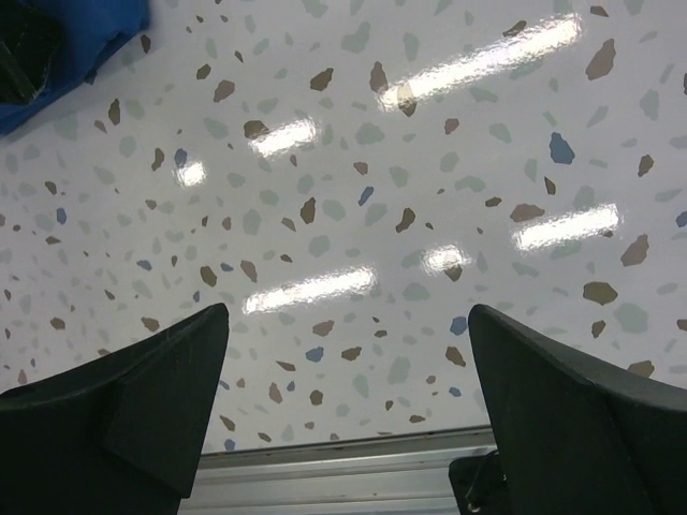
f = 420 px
Input: What's the approach-axis offset to the blue cloth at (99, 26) from the fingertips in millimeters? Number only.
Output: 215
Input: Give the horizontal offset in the image from the fingertips to the blue cloth. (Unit: millimeters) Number only. Use signs: + is right.
Output: -166
